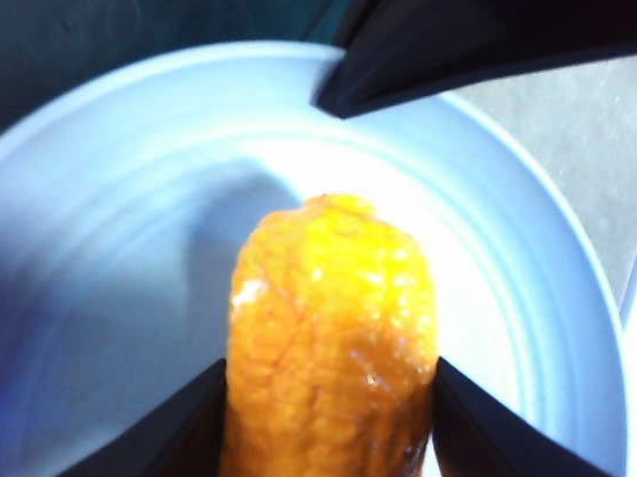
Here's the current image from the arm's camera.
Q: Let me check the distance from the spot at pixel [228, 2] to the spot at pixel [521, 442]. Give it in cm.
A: Approx. 20.6 cm
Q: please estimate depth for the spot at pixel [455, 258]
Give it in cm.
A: Approx. 18.8 cm
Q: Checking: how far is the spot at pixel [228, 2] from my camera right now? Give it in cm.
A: Approx. 22.4 cm
